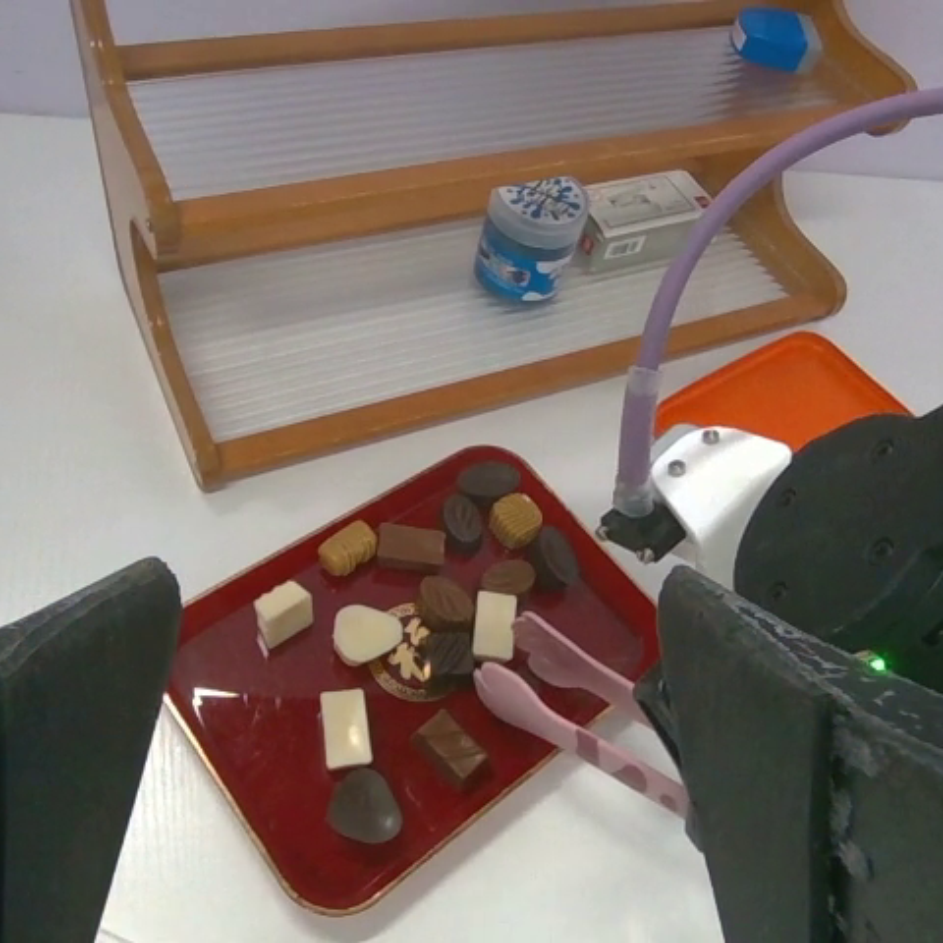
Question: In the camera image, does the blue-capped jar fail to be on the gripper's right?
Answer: no

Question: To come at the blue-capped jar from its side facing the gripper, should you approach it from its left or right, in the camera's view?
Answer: left

